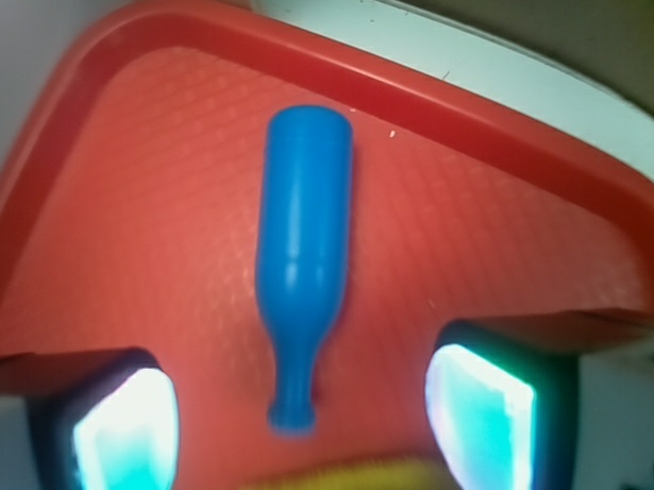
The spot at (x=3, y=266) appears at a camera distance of 15 cm.
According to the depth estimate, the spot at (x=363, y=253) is 14 cm from the camera.
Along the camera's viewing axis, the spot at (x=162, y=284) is 15 cm out.
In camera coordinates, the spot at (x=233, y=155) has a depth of 15 cm.
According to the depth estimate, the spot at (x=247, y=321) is 14 cm from the camera.
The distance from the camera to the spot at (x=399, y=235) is 14 cm.
